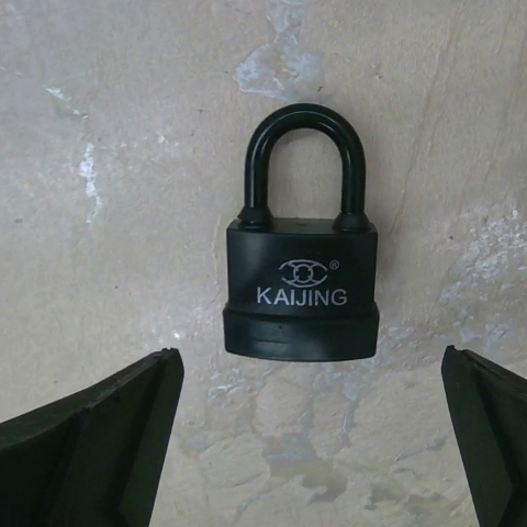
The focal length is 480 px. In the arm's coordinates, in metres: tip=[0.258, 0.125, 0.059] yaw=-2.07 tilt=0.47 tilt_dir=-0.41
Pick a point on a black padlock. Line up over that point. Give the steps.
Black padlock: pixel (302, 310)
Where the gripper would land: (316, 324)
Gap right in the picture ≈ -0.005 m
Gap up in the picture ≈ 0.005 m
Picture right, in the arm's axes = (cos(yaw), sin(yaw)) = (cos(-2.07), sin(-2.07)) = (-0.479, -0.878)
Picture up, in the arm's axes = (-sin(yaw), cos(yaw)) = (0.878, -0.479)
Move = gap right × picture right + gap up × picture up = -0.005 × (-0.479, -0.878) + 0.005 × (0.878, -0.479) = (0.007, 0.002) m
Goal = tip + move = (0.258, 0.125) + (0.007, 0.002) = (0.265, 0.127) m
Length of the move = √(0.007² + 0.002²) = 0.007 m
Lined up already (within 0.02 m)? 0.007 < 0.02, so yes
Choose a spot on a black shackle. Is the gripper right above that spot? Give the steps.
Black shackle: pixel (299, 115)
Where the gripper would land: (316, 324)
Gap right in the picture ≈ -0.006 m
Gap up in the picture ≈ 0.070 m
Picture right, in the arm's axes = (cos(yaw), sin(yaw)) = (cos(-2.07), sin(-2.07)) = (-0.479, -0.878)
Picture up, in the arm's axes = (-sin(yaw), cos(yaw)) = (0.878, -0.479)
Move = gap right × picture right + gap up × picture up = -0.006 × (-0.479, -0.878) + 0.070 × (0.878, -0.479) = (0.064, -0.028) m
Goal = tip + move = (0.258, 0.125) + (0.064, -0.028) = (0.322, 0.097) m
Length of the move = √(0.064² + (-0.028)²) = 0.070 m
Lined up (within 0.02 m)? 0.070 ≥ 0.02, so no
